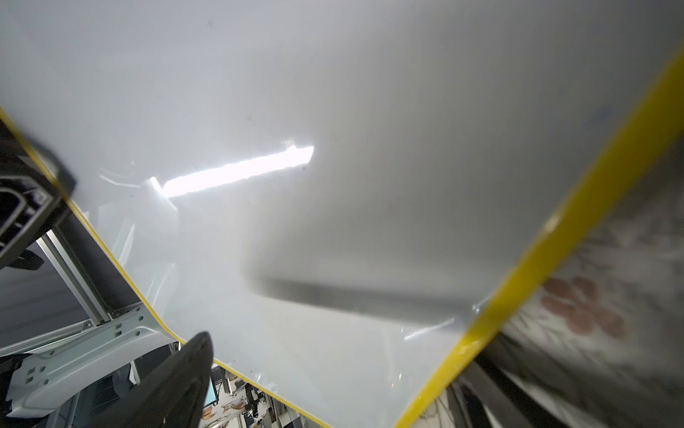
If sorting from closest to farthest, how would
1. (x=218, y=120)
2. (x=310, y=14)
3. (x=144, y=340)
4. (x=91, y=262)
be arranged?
(x=310, y=14) < (x=218, y=120) < (x=144, y=340) < (x=91, y=262)

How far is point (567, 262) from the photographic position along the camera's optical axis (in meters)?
0.056

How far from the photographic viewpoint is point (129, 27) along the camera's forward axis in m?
0.066

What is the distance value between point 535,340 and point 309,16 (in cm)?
9.3

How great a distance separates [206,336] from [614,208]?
0.119 m

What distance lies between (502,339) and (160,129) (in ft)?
0.417

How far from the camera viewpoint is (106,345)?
0.314m

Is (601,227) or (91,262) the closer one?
(601,227)

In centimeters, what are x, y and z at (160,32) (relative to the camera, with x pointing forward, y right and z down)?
(6.3, -4.5, -4.3)

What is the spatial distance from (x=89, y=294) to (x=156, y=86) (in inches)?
29.65

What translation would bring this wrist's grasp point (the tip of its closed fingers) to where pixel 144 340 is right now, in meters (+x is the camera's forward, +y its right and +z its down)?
(0.223, -0.248, 0.110)

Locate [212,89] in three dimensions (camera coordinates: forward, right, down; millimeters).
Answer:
(65, -32, -30)

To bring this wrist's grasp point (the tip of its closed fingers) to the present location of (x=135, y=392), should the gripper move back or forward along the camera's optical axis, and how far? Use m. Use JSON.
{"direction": "back", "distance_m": 0.029}

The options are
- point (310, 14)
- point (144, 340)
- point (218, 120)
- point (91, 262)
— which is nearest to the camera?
point (310, 14)

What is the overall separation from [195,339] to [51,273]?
2.402ft

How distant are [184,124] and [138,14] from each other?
0.026 meters

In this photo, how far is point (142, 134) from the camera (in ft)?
0.284

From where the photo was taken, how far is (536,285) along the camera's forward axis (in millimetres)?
64

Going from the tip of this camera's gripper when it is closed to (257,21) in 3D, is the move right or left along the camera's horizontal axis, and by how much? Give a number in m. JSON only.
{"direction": "left", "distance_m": 0.016}

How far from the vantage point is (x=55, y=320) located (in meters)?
0.574

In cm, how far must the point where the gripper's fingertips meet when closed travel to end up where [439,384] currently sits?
4.9

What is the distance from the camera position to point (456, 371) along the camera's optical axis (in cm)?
8.8

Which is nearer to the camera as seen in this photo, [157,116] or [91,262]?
[157,116]

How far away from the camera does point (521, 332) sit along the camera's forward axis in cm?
6.8

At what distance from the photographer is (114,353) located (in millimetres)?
312

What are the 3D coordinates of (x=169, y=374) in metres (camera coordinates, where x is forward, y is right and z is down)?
(0.072, -0.048, 0.046)

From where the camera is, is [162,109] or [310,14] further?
[162,109]
